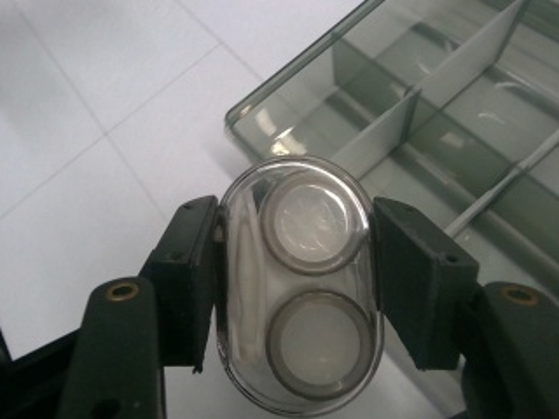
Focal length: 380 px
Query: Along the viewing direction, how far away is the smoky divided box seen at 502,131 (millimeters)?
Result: 184
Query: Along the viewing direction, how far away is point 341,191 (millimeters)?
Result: 92
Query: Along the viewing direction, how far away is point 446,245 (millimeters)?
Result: 77
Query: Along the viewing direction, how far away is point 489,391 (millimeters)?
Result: 63
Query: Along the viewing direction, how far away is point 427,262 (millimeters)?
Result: 74
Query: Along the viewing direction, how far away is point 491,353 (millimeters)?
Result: 62
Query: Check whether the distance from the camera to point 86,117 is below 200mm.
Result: no
